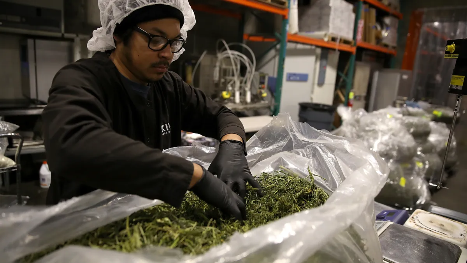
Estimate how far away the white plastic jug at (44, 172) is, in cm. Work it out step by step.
Edges: (44, 160), (46, 188)
Actual size ≈ 23.9 cm
Size in pixels = √((46 - 44)² + (188 - 160)²) = 28 px
Focal length ≈ 290 px
Distance = focal length · actual size / size in pixels = 290 · 23.9 / 28 = 247.5 cm
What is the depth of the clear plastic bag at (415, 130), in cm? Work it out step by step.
Edges: (402, 124), (429, 124)
Actual size ≈ 25.4 cm
Size in pixels = 429 - 402 = 27 px
Distance = focal length · actual size / size in pixels = 290 · 25.4 / 27 = 272.8 cm
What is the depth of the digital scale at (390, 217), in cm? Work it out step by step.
Edges: (378, 213), (407, 219)
Actual size ≈ 12.7 cm
Size in pixels = √((407 - 378)² + (219 - 213)²) = 30 px
Distance = focal length · actual size / size in pixels = 290 · 12.7 / 30 = 122.8 cm
